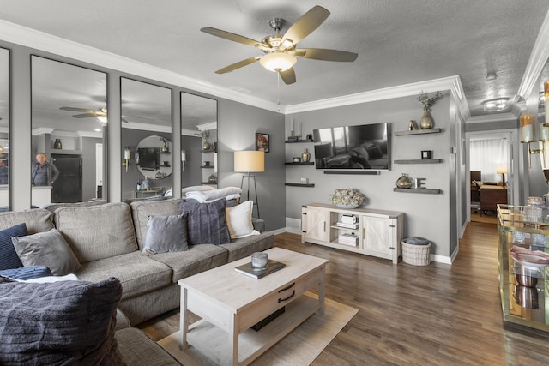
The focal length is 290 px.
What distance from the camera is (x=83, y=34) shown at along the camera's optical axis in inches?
101

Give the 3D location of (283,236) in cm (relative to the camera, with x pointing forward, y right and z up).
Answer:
(525, 17, -98)

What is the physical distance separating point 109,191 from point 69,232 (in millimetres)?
759

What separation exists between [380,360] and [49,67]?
3.65m

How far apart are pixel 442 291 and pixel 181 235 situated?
8.88 feet

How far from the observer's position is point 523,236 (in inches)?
98.0

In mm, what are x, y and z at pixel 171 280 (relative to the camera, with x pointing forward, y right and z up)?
(2367, -851, -812)

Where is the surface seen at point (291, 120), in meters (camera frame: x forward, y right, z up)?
(5.43, 0.32, 1.19)

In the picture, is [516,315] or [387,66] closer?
[516,315]

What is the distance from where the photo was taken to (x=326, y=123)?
4973 millimetres

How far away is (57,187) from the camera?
108 inches

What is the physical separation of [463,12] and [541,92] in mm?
1330

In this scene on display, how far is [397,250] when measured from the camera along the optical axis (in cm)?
382

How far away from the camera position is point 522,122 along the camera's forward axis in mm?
2881

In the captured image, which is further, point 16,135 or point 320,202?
point 320,202

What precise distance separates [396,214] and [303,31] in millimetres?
2882

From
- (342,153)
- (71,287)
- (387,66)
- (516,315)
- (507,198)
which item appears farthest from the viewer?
(507,198)

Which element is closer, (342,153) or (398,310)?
(398,310)

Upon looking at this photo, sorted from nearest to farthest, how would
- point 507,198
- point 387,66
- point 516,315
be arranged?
point 516,315 → point 387,66 → point 507,198

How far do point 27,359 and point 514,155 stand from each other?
740 cm

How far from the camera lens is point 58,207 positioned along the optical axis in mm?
2574

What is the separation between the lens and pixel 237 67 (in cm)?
246

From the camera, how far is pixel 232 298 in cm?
170
